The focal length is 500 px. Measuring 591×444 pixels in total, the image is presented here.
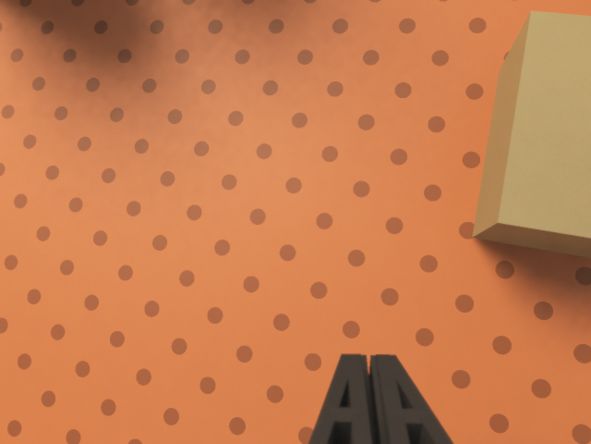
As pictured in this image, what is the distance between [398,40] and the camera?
196mm

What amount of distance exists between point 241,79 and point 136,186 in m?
0.062

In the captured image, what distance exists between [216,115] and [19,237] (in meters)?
0.099

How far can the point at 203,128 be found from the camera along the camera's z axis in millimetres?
205

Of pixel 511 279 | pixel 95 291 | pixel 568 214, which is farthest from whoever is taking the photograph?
pixel 95 291

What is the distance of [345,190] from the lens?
0.192 metres

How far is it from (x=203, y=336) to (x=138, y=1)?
14.6 centimetres

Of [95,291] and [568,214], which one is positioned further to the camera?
[95,291]

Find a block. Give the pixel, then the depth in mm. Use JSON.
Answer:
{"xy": [541, 141], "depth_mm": 142}

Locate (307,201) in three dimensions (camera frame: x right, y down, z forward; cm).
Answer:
(0.4, -0.8, 19.4)

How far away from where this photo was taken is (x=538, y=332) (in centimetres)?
17.4

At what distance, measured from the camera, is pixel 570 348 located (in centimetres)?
17.1

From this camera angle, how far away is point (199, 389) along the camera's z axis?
191mm

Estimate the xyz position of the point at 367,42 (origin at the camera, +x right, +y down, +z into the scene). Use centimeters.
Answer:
(2.8, -7.1, 19.8)

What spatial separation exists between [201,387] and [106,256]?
2.58 inches

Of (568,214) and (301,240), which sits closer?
(568,214)

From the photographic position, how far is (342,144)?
0.195 metres

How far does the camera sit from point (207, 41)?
0.210m
